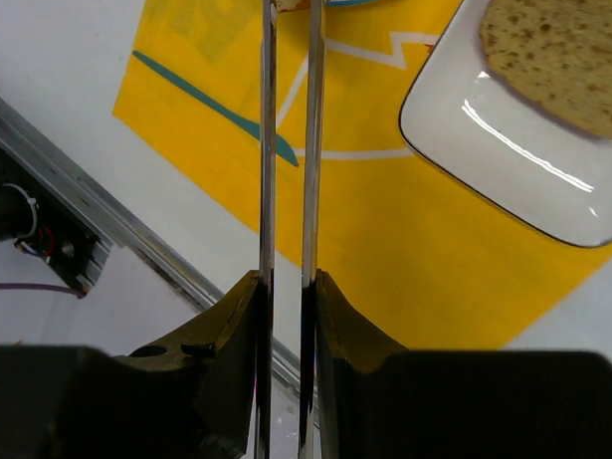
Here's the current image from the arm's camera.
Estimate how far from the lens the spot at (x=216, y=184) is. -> It's roughly 36.3 cm from the lens.
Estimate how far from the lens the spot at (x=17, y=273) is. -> It's roughly 53.2 cm from the lens.
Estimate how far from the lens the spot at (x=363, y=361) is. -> It's roughly 6.8 cm from the lens.
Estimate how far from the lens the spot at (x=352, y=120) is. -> It's roughly 29.8 cm from the lens.
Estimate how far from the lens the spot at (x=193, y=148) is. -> It's roughly 36.3 cm from the lens.
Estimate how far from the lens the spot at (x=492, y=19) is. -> It's roughly 21.7 cm from the lens.
